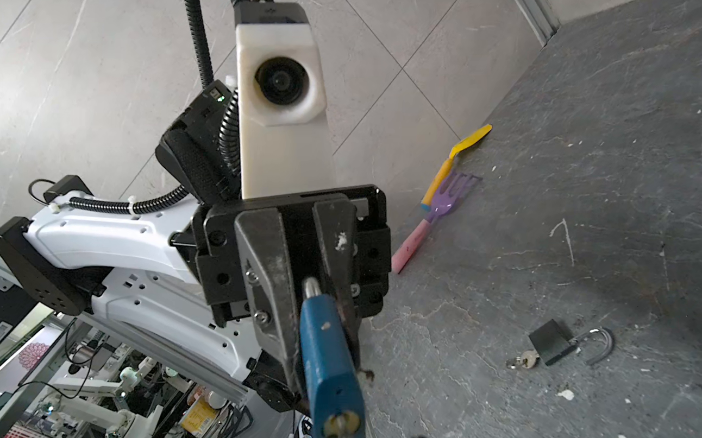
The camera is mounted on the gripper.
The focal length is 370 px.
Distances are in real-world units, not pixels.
The straight-line distance between the point at <296, 196> and the point at <450, 215> is 46.5 cm.
The point at <48, 234> has a depth from the camera of 37.0 cm.
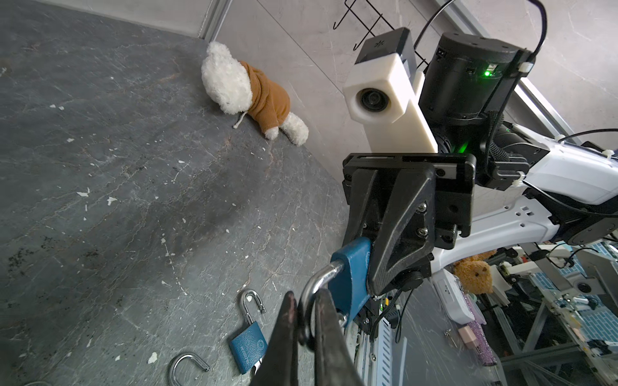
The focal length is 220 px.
The straight-line distance between the point at <453, 193> and the point at <79, 354> is 31.7 cm.
The point at <201, 34> has a depth from the camera of 68.8 cm.
